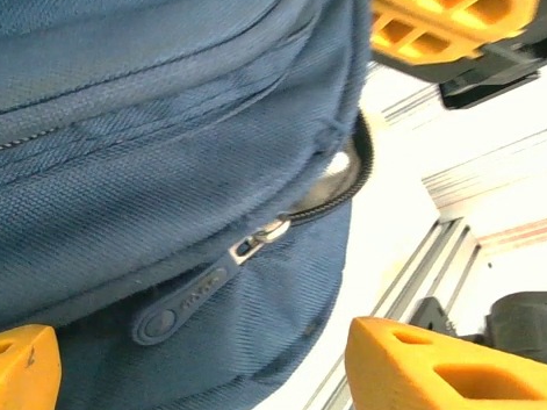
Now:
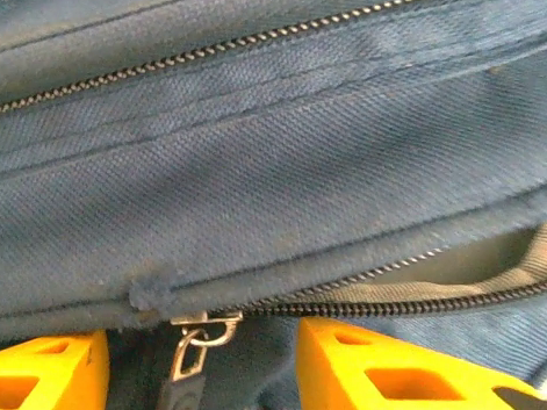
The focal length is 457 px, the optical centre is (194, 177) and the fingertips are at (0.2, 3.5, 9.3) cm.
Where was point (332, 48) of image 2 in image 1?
[52, 137]
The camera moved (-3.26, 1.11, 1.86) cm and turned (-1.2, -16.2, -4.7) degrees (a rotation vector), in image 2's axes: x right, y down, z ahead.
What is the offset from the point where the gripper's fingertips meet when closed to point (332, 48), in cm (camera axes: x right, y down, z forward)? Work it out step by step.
Same point in image 1: (52, 137)
Lens distortion: small
With the camera's turn undone = (52, 137) rotated by (1.2, 16.2, 4.7) degrees = (189, 123)
Parallax in x = 189 - 332 = -143 px
Pixels from centre = 189 - 194 = -5 px
Depth = (focal length * move right - pixels from centre * move ahead) / parallax = (457 * (-3.26) - (-5) * 1.86) / (-143) = (-1489.82 - (-9.3)) / (-143) = -1480.52 / (-143) = 10.4 cm
Right of the camera = (x - centre x) * depth / focal length = (332 - 194) * 10.4 / 457 = 3.1 cm
Down from the camera = (y - centre y) * depth / focal length = (48 - 177) * 10.4 / 457 = -2.9 cm
From the fingertips = (right, down, depth) - fingertips = (3.1, -2.9, 10.4) - (0.2, 3.5, 9.3) = (2.9, -6.4, 1.1) cm
If I closed now, would that point be between the fingertips? no
